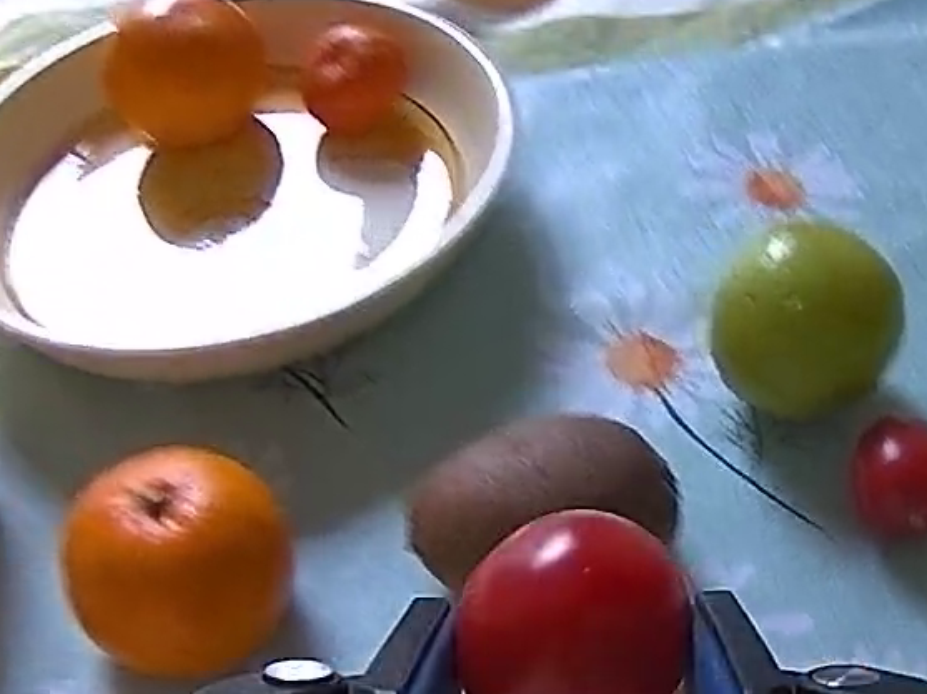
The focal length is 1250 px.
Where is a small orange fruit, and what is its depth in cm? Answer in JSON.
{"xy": [175, 548], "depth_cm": 27.1}
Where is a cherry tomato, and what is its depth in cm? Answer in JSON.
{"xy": [906, 473], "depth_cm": 31.3}
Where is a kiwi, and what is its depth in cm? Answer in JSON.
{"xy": [545, 466], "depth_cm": 29.8}
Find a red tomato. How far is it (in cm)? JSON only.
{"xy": [573, 623], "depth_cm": 13.8}
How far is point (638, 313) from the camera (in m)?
0.38
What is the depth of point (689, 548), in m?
0.32
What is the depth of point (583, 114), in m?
0.46
